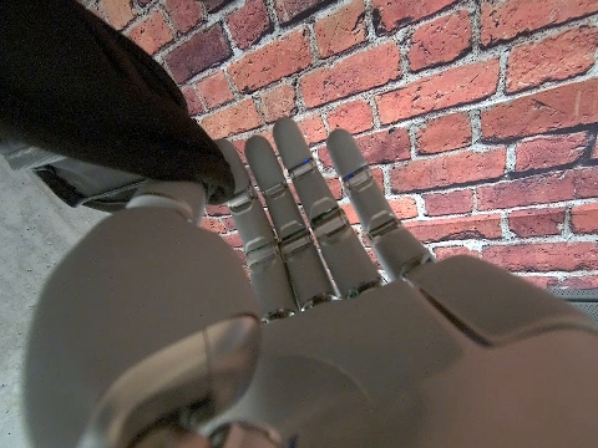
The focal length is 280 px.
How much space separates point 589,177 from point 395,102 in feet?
1.08

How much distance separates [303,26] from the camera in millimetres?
493

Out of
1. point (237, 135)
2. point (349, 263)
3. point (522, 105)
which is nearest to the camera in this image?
point (349, 263)

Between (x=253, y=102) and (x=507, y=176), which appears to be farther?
(x=253, y=102)

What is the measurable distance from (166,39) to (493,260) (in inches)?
32.82

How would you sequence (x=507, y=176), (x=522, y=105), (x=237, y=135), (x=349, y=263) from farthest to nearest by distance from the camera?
(x=237, y=135) > (x=507, y=176) > (x=522, y=105) > (x=349, y=263)

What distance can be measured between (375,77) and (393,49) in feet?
0.15

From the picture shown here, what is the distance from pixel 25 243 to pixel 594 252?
129.3cm

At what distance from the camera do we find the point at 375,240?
0.11 meters

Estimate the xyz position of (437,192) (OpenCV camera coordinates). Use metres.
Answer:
(0.279, -0.059, 0.583)

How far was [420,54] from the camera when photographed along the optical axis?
46.5cm

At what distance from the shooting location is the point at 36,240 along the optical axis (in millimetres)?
727

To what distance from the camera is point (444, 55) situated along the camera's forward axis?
18.01 inches

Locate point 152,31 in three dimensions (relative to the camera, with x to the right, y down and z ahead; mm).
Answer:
(-322, -387, 598)

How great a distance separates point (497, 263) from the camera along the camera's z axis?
61.9 centimetres

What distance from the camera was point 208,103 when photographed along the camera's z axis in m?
0.65

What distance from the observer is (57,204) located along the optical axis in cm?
78.2

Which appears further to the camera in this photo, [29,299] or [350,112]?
[29,299]

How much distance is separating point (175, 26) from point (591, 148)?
770 mm

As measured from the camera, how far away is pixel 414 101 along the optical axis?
509mm

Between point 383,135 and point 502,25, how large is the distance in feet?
0.69

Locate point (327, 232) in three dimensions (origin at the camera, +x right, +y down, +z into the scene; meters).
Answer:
(0.011, 0.003, 0.117)

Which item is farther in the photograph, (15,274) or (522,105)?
(15,274)
